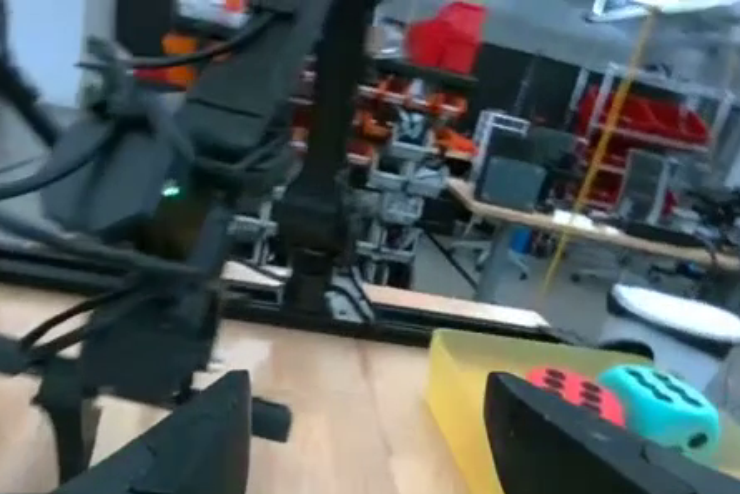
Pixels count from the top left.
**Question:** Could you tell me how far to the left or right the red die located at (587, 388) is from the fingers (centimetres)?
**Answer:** Right: 20.5 centimeters.

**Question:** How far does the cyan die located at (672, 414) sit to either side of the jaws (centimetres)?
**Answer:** Right: 27.1 centimeters.

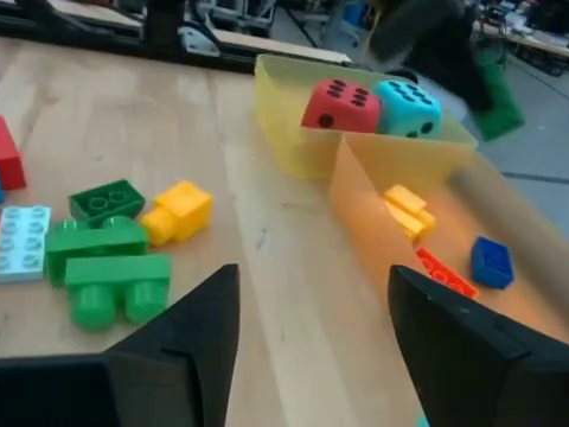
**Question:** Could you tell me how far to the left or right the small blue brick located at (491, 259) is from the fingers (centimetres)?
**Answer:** Right: 19.5 centimeters.

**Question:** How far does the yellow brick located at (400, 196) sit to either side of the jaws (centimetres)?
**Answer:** Right: 11.0 centimeters.

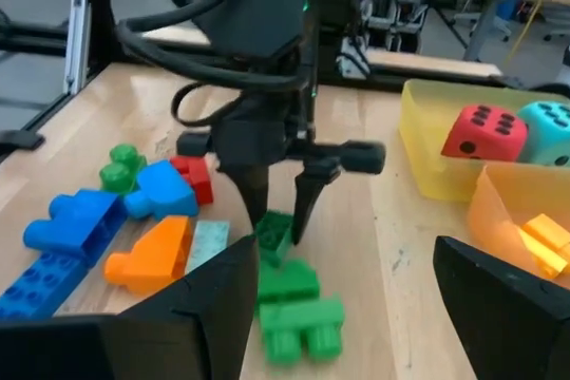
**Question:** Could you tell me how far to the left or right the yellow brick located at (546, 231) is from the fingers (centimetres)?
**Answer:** Right: 21.9 centimeters.

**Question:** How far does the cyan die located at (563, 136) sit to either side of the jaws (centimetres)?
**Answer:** Right: 27.7 centimeters.

